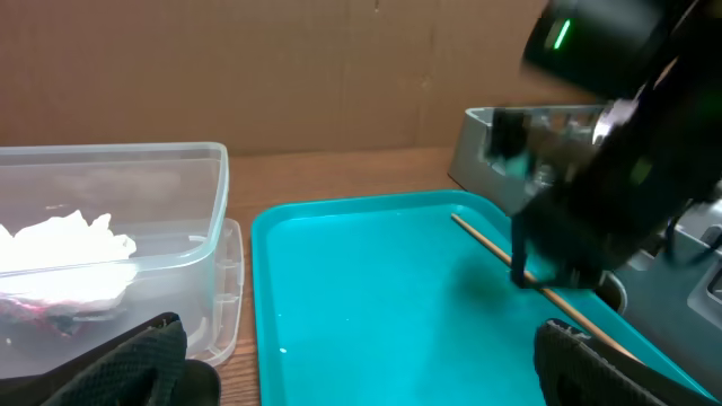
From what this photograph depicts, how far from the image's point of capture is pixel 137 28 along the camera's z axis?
473 mm

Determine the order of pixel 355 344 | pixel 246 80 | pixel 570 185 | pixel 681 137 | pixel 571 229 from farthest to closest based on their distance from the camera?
1. pixel 246 80
2. pixel 355 344
3. pixel 570 185
4. pixel 571 229
5. pixel 681 137

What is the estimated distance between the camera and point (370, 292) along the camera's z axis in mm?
343

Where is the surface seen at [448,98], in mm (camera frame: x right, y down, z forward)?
(151, -185, 641)

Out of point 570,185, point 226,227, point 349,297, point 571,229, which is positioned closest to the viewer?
point 571,229

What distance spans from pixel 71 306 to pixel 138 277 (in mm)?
42

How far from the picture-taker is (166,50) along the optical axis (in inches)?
19.43

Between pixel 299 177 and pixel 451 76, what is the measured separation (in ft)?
1.027

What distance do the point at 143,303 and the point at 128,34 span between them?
1.360ft

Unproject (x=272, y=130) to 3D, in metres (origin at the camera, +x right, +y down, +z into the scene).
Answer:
(-0.143, -0.118, 0.586)

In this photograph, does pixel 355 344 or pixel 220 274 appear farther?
pixel 220 274

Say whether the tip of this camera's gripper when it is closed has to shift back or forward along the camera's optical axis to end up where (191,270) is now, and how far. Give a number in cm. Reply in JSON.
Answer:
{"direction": "forward", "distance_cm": 12.2}

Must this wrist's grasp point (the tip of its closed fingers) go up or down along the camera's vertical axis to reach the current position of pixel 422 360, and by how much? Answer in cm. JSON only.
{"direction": "down", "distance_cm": 8.7}

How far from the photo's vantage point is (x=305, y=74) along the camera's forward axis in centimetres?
55.6

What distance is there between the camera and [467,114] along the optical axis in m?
0.531

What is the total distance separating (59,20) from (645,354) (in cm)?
71.5

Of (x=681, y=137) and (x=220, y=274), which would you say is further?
(x=220, y=274)

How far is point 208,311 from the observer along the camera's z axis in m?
0.259

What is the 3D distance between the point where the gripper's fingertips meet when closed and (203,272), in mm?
163

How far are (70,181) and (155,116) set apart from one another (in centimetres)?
22.6

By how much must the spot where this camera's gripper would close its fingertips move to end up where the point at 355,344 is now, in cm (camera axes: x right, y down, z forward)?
(-0.4, 7.8, 19.7)

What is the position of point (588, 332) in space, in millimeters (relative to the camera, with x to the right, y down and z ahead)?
(198, 112, 318)

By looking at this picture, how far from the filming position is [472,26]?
1.931 ft

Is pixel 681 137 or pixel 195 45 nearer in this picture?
pixel 681 137

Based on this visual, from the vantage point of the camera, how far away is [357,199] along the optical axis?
46.1cm

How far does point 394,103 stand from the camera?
2.022ft

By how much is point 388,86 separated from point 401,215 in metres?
0.249
